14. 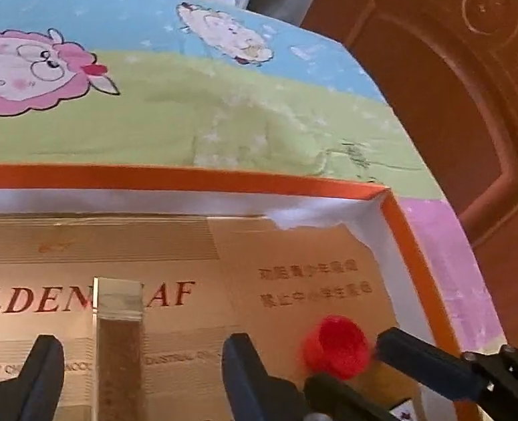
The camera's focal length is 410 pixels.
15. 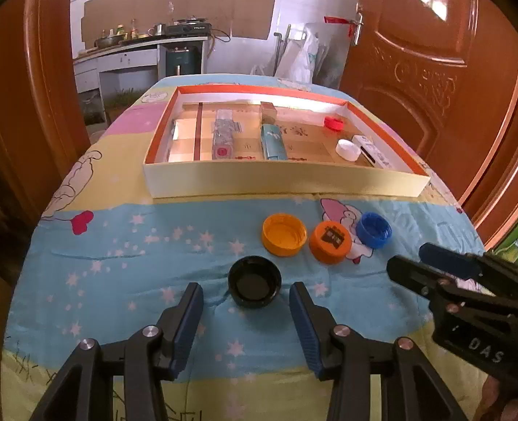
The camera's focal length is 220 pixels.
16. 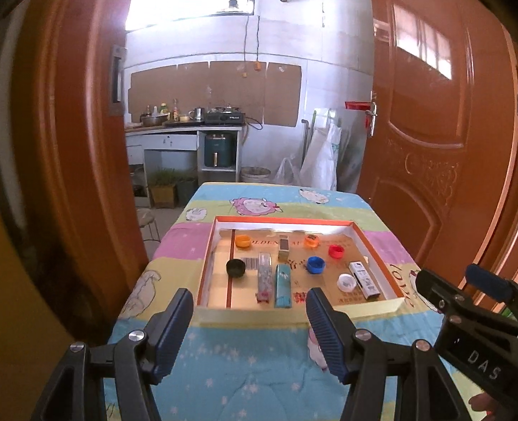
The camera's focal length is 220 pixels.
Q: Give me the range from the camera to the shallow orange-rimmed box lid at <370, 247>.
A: 14.8 inches
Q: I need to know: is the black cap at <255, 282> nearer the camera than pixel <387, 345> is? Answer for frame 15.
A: no
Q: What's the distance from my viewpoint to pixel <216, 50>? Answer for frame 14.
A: 13.1 inches
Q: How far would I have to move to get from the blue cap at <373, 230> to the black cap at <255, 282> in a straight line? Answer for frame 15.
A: 4.4 inches
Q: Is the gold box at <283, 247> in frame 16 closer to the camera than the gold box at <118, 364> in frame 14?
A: no
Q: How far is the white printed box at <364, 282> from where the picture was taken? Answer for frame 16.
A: 12.3 inches
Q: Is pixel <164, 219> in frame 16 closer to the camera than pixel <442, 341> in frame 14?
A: no
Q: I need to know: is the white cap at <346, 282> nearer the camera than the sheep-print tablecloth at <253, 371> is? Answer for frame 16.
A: no
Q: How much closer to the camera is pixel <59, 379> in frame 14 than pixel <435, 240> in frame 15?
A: 3.3 inches
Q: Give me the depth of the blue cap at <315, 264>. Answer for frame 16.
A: 13.7 inches
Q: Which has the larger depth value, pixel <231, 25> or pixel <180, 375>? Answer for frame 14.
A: pixel <231, 25>
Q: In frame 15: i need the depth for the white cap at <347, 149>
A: 9.6 inches
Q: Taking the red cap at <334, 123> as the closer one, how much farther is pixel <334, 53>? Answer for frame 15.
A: 39.0 inches
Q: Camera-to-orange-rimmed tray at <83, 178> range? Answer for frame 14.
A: 6.1 inches
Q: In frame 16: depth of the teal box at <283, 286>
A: 11.7 inches
